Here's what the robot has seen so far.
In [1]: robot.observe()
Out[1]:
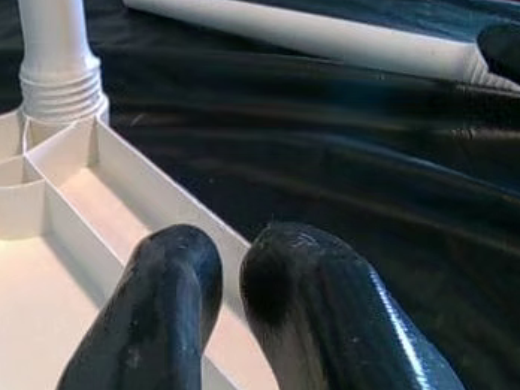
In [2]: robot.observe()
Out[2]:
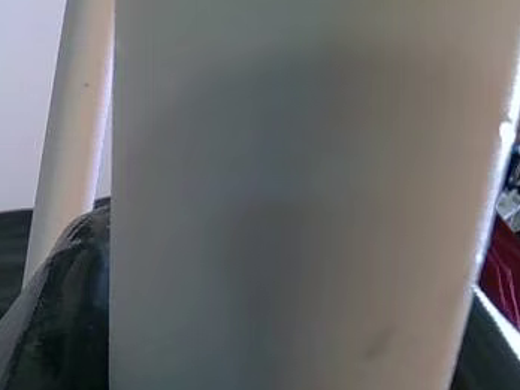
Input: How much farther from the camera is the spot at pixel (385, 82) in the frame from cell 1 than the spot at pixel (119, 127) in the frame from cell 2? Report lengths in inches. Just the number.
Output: 16.3
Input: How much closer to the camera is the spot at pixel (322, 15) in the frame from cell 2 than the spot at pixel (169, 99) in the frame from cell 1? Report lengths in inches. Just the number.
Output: 15.9
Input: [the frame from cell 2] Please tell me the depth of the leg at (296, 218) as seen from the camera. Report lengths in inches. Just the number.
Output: 2.2
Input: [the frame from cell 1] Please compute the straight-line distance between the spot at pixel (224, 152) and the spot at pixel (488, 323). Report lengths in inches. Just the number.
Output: 7.3
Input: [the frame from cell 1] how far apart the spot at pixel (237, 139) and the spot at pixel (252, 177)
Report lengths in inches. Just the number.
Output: 1.8
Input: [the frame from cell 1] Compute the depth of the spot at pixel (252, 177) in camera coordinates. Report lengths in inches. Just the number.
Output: 14.8
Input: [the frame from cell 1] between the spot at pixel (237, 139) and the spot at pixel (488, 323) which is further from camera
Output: spot at pixel (237, 139)
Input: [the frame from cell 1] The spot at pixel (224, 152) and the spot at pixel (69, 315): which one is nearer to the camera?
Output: spot at pixel (69, 315)
